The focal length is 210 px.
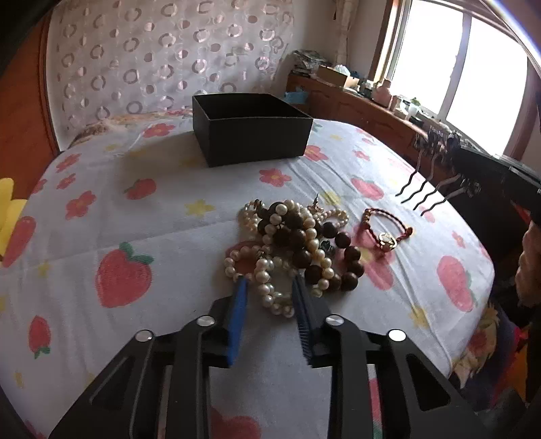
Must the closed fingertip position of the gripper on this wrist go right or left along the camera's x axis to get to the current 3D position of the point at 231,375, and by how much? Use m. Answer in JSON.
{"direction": "left", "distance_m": 0.021}

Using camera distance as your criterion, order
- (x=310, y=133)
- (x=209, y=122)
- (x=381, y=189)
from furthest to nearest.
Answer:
(x=310, y=133) > (x=381, y=189) > (x=209, y=122)

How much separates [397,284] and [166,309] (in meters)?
0.18

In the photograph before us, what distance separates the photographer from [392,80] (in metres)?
1.34

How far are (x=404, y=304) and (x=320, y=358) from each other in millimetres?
119

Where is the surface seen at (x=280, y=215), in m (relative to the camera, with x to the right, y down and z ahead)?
(0.007, -0.010, 0.141)

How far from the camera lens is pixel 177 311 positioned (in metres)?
0.11

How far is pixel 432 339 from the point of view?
0.12m

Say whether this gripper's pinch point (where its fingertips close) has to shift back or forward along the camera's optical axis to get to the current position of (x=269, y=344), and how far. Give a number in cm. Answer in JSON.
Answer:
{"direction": "back", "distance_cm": 2.2}

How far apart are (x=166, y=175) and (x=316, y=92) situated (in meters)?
1.91

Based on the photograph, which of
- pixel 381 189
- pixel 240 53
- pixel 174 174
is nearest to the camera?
pixel 174 174

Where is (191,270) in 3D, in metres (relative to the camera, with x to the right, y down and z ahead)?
(-0.053, 0.028, 0.132)

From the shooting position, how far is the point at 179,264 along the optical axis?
0.438ft

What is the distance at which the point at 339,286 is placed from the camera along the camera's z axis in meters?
0.13

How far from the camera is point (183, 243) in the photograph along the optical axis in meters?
0.14

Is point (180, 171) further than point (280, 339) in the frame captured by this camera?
Yes

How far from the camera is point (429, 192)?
0.954 ft

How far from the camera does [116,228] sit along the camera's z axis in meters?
0.14

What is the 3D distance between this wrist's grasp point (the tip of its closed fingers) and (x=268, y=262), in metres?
0.01

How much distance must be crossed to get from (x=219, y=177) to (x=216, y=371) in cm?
17.6

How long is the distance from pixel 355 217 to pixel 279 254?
0.10m

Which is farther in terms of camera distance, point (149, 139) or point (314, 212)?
point (149, 139)

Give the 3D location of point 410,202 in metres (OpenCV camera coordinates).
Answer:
(0.200, -0.039, 0.247)

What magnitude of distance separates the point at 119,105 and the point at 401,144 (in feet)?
7.57

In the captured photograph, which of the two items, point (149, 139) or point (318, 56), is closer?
point (149, 139)

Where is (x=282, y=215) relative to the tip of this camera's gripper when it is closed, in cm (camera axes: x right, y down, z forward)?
(0.9, -4.5, 1.0)

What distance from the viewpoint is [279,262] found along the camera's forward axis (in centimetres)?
13.9
